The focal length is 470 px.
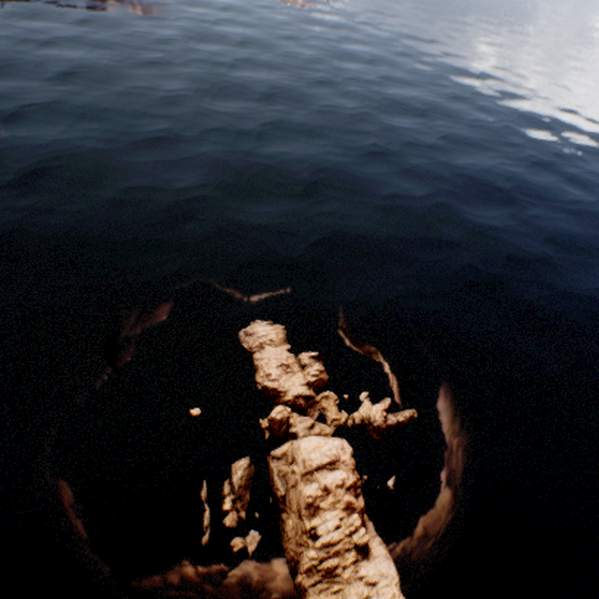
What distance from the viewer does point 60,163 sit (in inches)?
1383

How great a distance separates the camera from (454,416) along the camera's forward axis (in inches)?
902

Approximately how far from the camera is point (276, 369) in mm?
22624

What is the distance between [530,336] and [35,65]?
169ft

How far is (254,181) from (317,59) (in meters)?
39.6

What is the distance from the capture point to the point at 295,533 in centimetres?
1665

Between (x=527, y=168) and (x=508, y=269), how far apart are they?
72.9 ft

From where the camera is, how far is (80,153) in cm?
3665

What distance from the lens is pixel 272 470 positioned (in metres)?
18.8

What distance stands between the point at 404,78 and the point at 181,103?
3668 centimetres

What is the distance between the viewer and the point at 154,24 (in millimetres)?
66762

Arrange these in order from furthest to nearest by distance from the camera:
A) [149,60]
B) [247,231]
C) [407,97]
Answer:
[407,97], [149,60], [247,231]

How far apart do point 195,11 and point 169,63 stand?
28.5 metres

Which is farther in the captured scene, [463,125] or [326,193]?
[463,125]

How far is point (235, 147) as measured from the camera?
41706 mm

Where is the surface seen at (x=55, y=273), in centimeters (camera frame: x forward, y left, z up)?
(2655, 1313, 141)

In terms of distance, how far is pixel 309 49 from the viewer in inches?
2802

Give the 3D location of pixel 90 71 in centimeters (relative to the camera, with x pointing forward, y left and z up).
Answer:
(4952, 2104, 2320)

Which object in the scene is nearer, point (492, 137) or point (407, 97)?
point (492, 137)

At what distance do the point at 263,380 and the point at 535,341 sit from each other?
17.3m

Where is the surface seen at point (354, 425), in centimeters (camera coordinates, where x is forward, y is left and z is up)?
(2165, -261, -581)

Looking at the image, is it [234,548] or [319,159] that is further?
[319,159]

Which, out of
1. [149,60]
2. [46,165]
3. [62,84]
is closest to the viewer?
[46,165]
